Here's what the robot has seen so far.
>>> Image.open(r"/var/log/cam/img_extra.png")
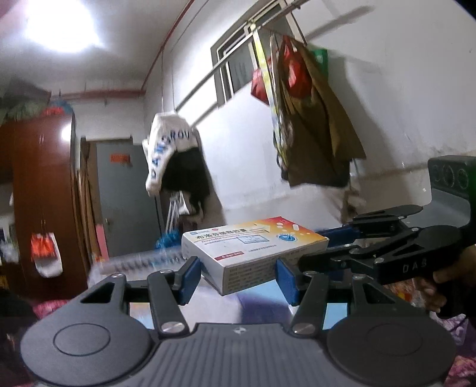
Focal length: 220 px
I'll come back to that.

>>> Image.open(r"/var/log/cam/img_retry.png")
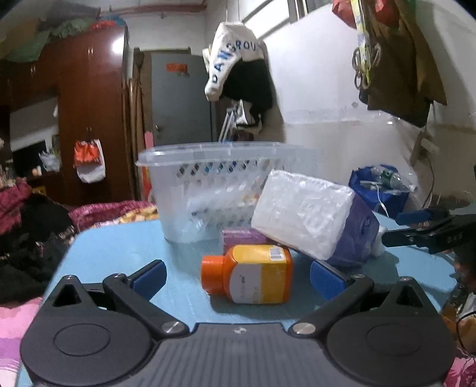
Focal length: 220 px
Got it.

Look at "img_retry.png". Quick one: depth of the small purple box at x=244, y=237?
The depth is 0.23 m.
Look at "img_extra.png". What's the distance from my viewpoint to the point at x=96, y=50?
It's 1.78 m away.
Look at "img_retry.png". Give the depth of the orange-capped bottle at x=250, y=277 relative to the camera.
0.19 m.
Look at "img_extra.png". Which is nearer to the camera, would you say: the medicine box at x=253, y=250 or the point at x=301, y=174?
Going with the medicine box at x=253, y=250.
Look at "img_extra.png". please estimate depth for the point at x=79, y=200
Approximately 2.21 m.
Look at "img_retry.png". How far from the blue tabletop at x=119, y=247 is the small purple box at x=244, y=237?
The distance is about 0.20 m.
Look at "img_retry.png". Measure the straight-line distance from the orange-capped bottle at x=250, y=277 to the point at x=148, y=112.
2.76 m
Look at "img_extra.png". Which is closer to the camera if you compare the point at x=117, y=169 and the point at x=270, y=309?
The nearer one is the point at x=270, y=309.
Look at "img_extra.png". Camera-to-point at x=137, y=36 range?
1.81 m from the camera.
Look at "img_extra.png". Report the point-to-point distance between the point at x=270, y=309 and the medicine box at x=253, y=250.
Straight line: 0.15 m.
